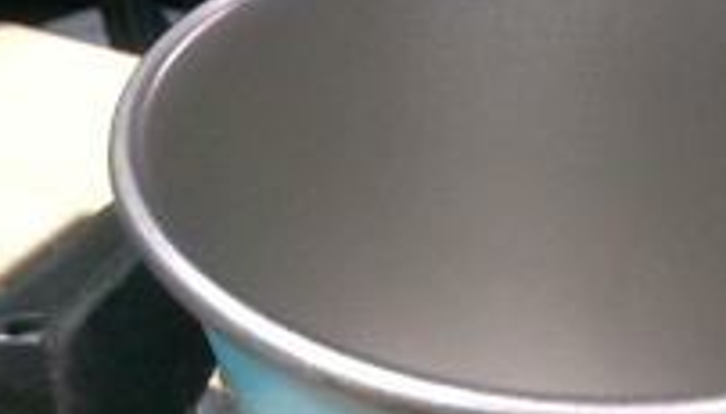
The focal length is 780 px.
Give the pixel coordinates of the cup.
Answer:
(548, 297)

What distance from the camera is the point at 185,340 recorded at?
8.5 centimetres

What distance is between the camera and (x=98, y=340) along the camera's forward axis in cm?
6.9

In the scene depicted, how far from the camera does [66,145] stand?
18.31 inches

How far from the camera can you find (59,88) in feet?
1.707

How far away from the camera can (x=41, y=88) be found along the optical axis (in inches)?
20.52

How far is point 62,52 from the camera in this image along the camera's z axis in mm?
559

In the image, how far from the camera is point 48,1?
1.430 metres

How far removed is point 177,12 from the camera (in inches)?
61.24
